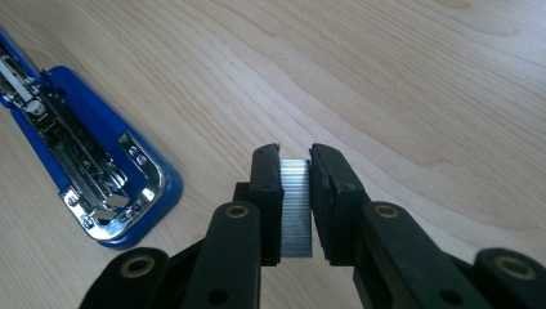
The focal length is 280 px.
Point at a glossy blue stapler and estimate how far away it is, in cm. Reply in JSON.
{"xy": [119, 183], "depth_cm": 15.4}
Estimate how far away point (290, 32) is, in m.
0.19
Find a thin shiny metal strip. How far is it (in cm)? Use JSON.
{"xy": [296, 247], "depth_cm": 9.1}
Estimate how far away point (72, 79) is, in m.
0.19
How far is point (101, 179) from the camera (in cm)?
15.3
